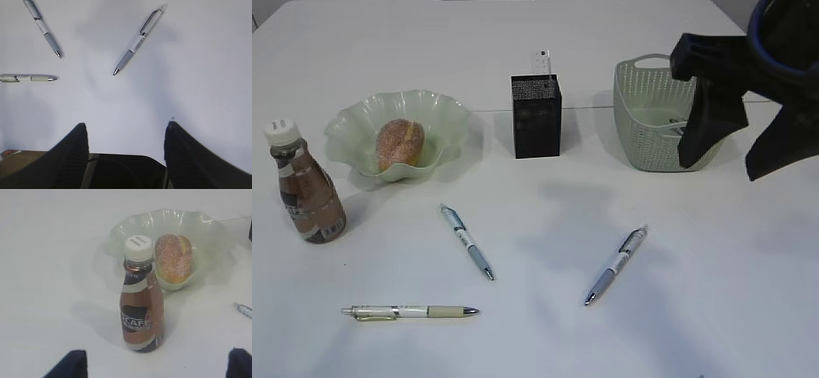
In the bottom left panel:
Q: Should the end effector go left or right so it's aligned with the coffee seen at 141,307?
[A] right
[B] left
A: [B] left
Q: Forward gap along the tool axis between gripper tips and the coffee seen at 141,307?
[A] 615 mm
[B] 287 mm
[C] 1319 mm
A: [B] 287 mm
